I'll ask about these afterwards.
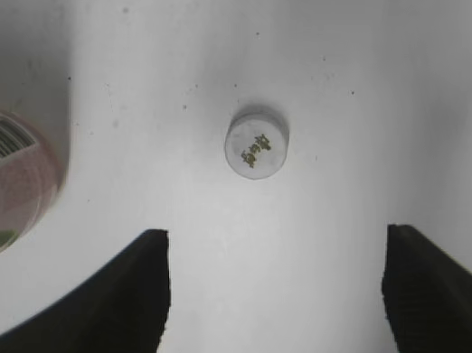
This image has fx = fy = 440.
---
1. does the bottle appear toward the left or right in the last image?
Left
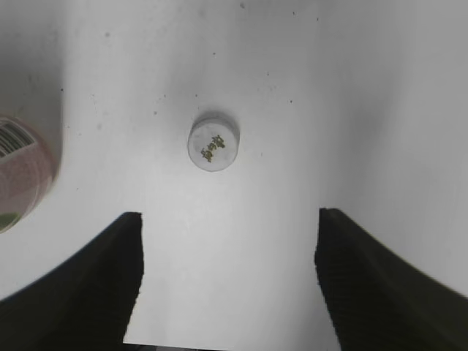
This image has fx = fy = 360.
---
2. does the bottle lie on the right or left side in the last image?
Left
